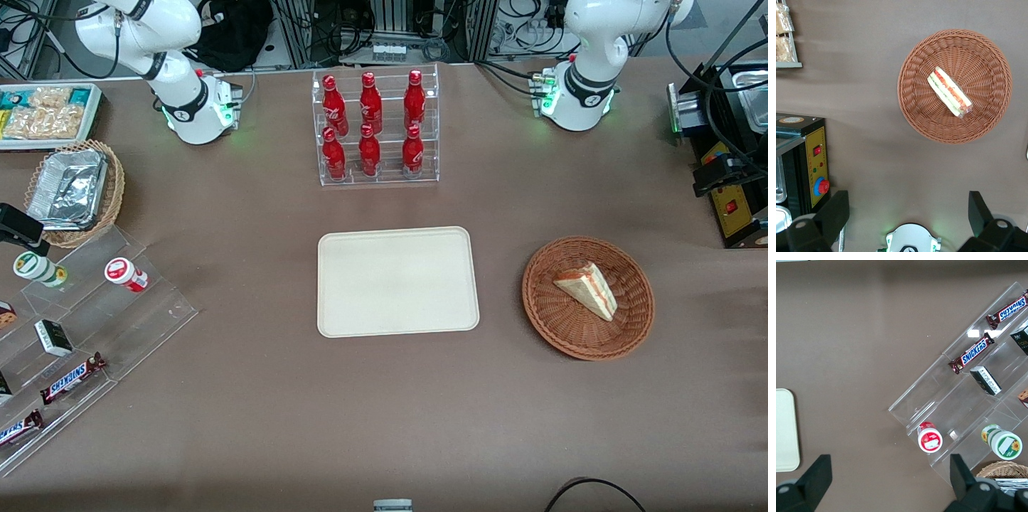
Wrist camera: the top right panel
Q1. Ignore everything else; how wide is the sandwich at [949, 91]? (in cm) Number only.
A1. 5.1

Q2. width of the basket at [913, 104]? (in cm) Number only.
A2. 29.2

